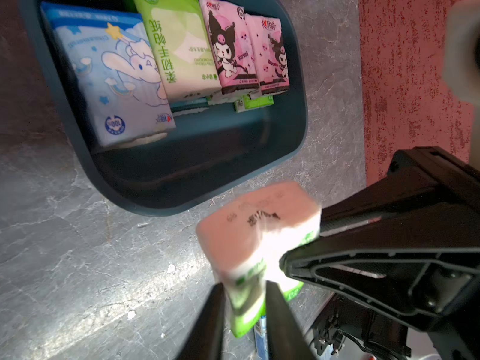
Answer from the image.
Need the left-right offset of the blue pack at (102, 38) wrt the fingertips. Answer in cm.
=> For the blue pack at (102, 38): 8.5 cm left.
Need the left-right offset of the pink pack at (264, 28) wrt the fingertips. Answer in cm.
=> For the pink pack at (264, 28): 2.1 cm right.
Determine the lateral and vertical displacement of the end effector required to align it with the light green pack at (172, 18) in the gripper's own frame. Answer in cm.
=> To center the light green pack at (172, 18) on the tool axis, the gripper moves 5.4 cm left and 12.0 cm up.
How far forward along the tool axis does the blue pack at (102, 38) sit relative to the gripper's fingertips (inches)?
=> 3.2 in along the approach axis.
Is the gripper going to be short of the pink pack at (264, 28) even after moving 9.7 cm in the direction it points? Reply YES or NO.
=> YES
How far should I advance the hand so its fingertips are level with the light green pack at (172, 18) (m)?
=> 0.122 m in the pointing direction.
